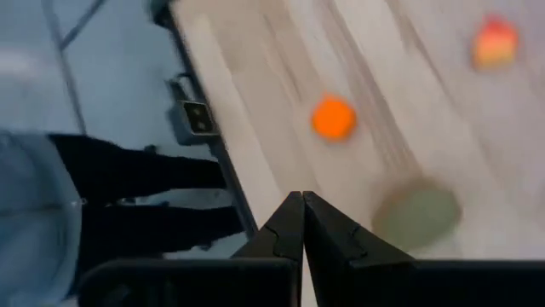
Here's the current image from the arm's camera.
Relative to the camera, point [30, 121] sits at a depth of 232 cm.
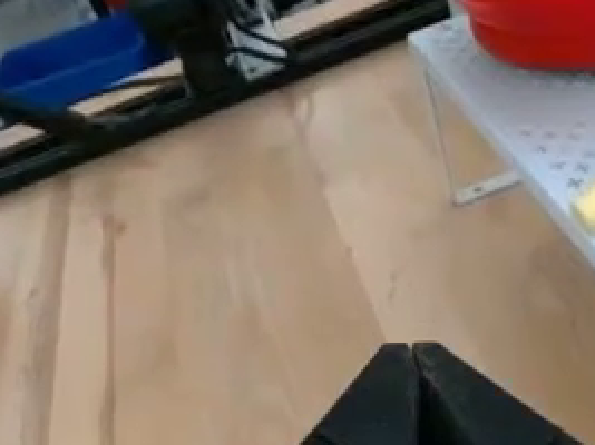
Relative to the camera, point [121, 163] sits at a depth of 76 cm.
